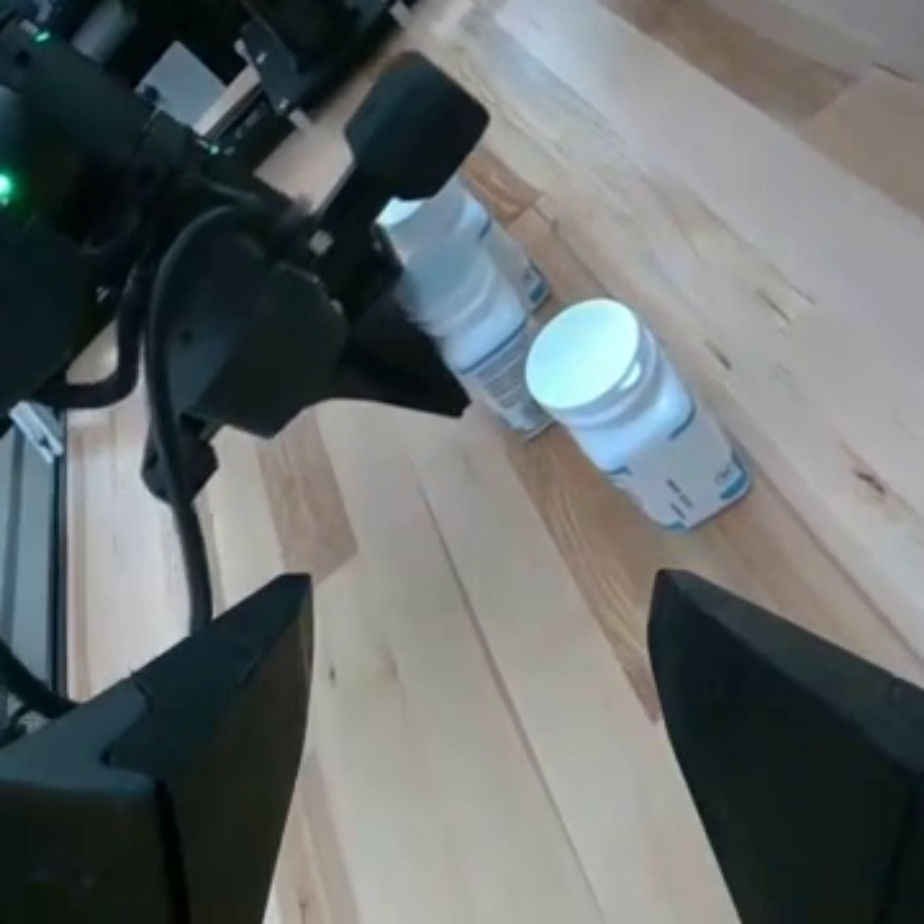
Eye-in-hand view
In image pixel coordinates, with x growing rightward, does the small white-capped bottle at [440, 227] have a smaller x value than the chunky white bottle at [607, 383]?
yes
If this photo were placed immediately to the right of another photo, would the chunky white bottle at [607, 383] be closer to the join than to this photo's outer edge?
no
